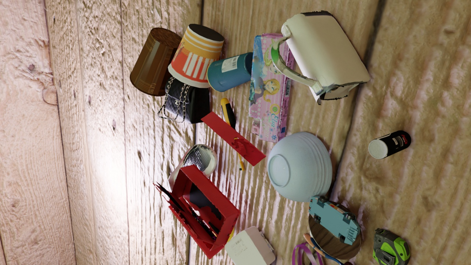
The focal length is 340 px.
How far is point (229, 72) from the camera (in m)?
0.752
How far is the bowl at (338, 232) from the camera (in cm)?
67.1
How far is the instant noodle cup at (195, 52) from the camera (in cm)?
85.9
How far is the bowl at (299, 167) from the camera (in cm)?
69.2
